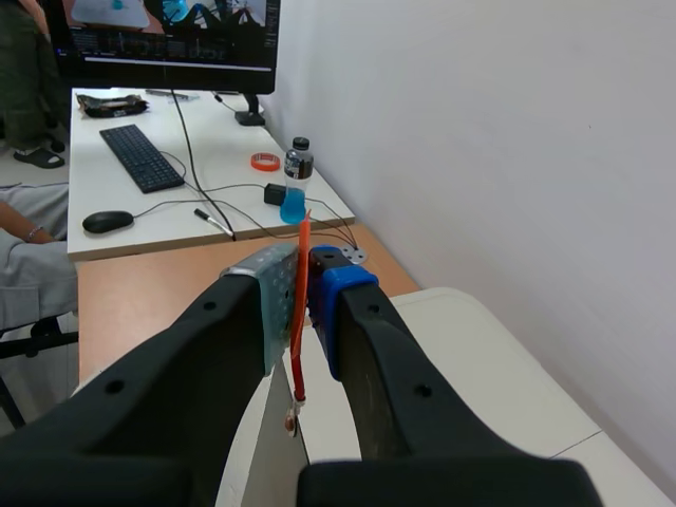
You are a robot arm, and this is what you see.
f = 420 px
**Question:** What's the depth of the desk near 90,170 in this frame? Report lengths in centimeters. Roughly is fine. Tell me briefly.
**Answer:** The desk near 90,170 sits about 110 cm away.

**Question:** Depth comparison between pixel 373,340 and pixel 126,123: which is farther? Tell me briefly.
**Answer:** Pixel 126,123 is more distant.

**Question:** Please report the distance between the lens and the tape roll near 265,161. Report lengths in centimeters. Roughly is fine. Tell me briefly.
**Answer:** Close to 129 cm.

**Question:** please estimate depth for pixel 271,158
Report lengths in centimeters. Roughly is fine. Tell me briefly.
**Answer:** Its depth is about 131 cm.

